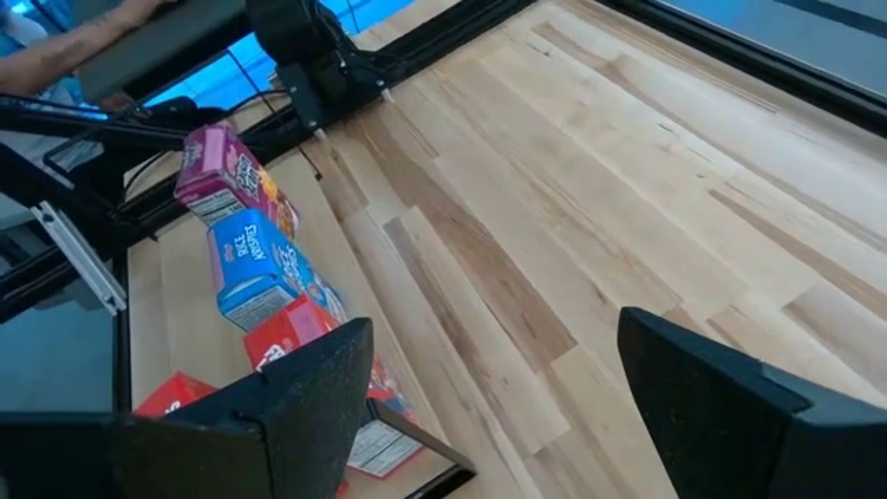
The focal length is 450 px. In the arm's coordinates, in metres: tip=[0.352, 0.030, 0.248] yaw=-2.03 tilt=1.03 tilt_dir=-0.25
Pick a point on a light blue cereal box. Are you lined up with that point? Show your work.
Light blue cereal box: at (264, 272)
Where the gripper would land if lowered vertically: (587, 489)
Error right in the picture ~ -0.157 m
Error up in the picture ~ 0.098 m
Picture right, in the arm's axes = (cos(yaw), sin(yaw)) = (cos(-2.03), sin(-2.03)) = (-0.443, -0.896)
Picture up, in the arm's axes = (-sin(yaw), cos(yaw)) = (0.896, -0.443)
Move = error right * picture right + error up * picture up = -0.157 * (-0.443, -0.896) + 0.098 * (0.896, -0.443) = (0.157, 0.097) m
New position = tip + move = (0.352, 0.030) + (0.157, 0.097) = (0.509, 0.127) m
Distance to move = sqrt(0.157**2 + 0.097**2) = 0.185 m
Lined up (within 0.02 m)? 0.185 >= 0.02, so no
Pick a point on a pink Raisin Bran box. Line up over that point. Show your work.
Pink Raisin Bran box: at (226, 185)
Where the gripper would land if lowered vertically: (587, 489)
Error right in the picture ~ -0.229 m
Error up in the picture ~ 0.199 m
Picture right, in the arm's axes = (cos(yaw), sin(yaw)) = (cos(-2.03), sin(-2.03)) = (-0.443, -0.896)
Picture up, in the arm's axes = (-sin(yaw), cos(yaw)) = (0.896, -0.443)
Move = error right * picture right + error up * picture up = -0.229 * (-0.443, -0.896) + 0.199 * (0.896, -0.443) = (0.280, 0.117) m
New position = tip + move = (0.352, 0.030) + (0.280, 0.117) = (0.632, 0.147) m
Distance to move = sqrt(0.280**2 + 0.117**2) = 0.303 m
Already lined up (within 0.02 m)? 0.303 >= 0.02, so no
